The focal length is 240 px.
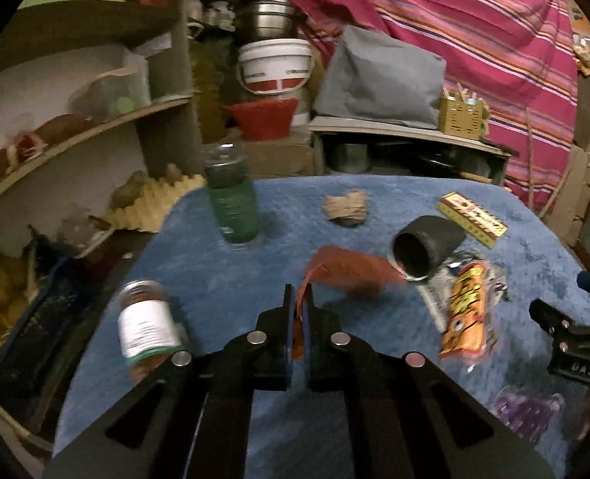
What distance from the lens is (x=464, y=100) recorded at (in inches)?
22.93

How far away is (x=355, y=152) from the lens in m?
0.812

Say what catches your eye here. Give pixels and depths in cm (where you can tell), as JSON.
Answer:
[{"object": "green bottle", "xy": [231, 202], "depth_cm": 24.9}, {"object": "white-labelled jar", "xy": [148, 326], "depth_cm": 15.1}, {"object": "black cup", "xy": [425, 246]}, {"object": "crumpled brown paper", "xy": [346, 208], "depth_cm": 30.9}, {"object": "long orange-red wrapper", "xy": [352, 271]}]

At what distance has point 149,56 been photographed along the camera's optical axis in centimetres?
47.4

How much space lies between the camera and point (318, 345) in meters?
0.079

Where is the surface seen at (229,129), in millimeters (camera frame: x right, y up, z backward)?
(-268, 448, -887)

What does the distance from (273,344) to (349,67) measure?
90.8 centimetres

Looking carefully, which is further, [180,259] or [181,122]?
[181,122]

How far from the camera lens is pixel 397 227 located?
31.2cm

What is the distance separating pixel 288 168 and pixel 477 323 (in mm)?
613

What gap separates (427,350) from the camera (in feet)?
0.555

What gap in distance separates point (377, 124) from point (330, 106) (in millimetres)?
226

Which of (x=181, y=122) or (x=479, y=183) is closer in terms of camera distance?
(x=479, y=183)

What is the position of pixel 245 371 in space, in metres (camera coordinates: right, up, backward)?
(-0.015, -0.040, -0.064)

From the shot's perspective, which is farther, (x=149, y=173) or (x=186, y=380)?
(x=149, y=173)

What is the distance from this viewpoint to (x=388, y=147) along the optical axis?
0.838 metres

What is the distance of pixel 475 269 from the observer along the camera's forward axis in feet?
0.600

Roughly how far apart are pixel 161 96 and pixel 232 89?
1.193ft
